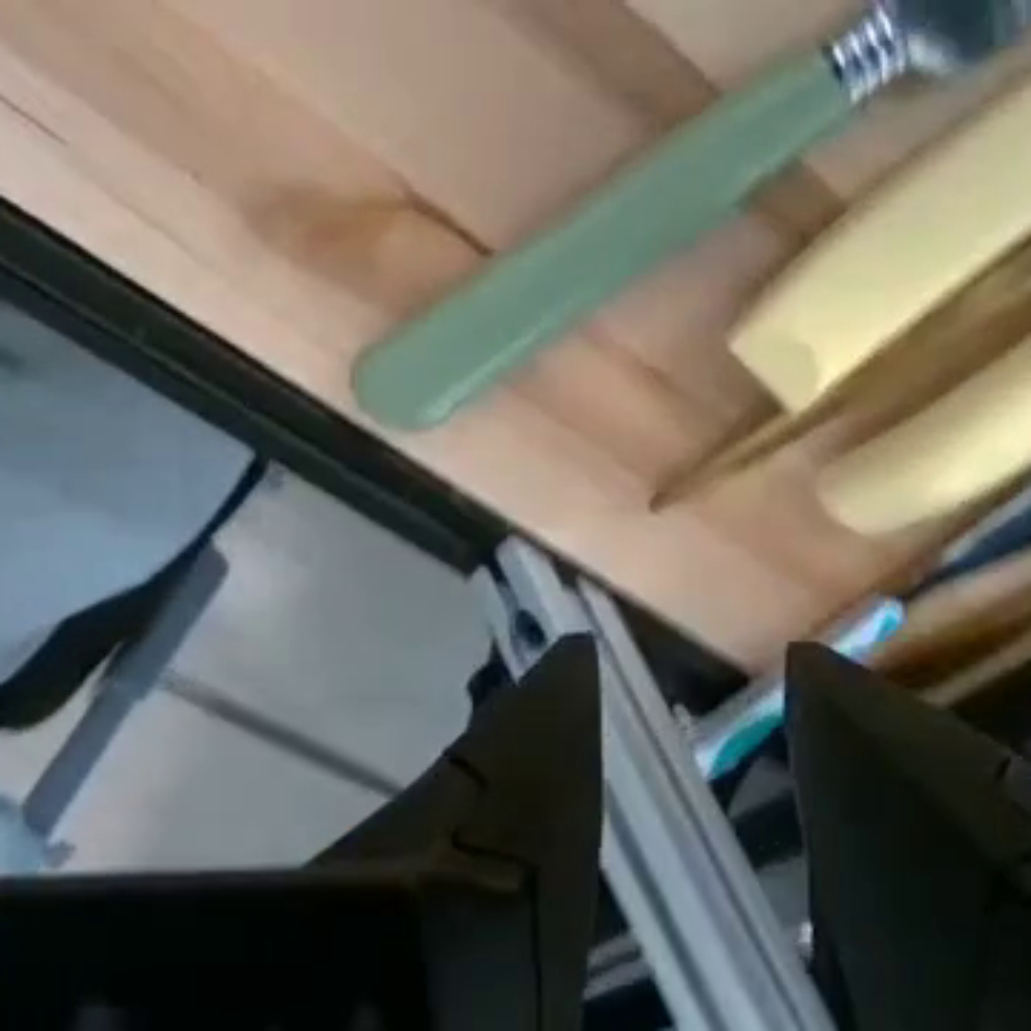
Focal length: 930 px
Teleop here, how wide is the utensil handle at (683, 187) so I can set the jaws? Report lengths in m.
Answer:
0.013 m.
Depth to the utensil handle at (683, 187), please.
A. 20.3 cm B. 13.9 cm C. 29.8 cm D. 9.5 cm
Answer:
B.
